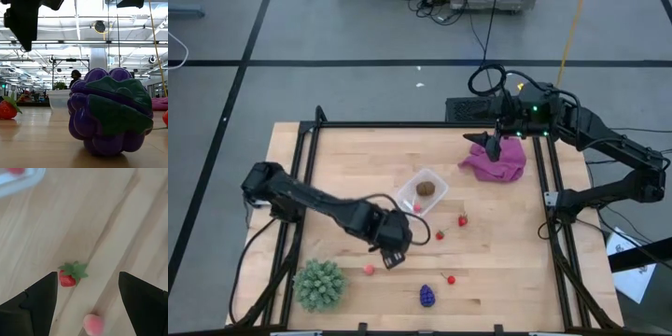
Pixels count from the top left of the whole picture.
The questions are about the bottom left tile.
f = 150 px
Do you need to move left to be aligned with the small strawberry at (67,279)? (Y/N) Y
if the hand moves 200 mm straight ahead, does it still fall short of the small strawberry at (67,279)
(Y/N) N
